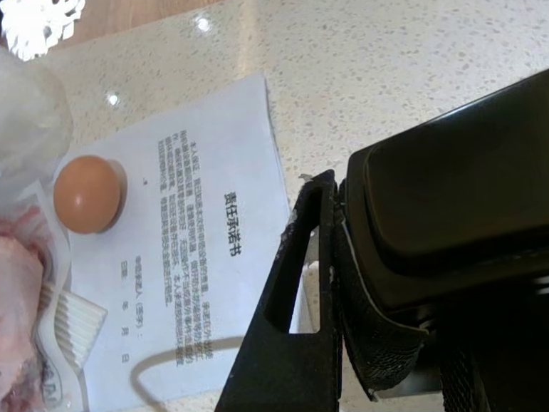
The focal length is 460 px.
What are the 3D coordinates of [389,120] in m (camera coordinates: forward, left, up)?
(0.294, -0.075, 0.056)

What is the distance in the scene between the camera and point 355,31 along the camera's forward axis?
12.96 inches

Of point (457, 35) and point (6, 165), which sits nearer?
point (457, 35)

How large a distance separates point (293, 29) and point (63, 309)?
26.9 cm

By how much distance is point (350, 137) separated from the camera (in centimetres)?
30.2

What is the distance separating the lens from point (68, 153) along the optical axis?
0.421 meters

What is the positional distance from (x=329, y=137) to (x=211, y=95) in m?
0.110

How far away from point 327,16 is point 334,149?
112 millimetres

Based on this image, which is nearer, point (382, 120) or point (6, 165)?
point (382, 120)

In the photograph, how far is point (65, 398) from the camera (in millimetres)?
334

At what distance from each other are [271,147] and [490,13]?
0.560ft

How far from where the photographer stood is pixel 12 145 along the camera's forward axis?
406 millimetres

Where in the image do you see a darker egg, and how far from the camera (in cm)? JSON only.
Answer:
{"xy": [87, 194], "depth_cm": 34.8}

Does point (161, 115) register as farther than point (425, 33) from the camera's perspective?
Yes

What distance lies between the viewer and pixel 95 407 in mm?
328

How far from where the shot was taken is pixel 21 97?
1.389 ft

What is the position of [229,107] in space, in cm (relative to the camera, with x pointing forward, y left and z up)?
(35.5, 3.2, 7.3)

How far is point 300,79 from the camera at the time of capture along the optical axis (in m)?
0.337
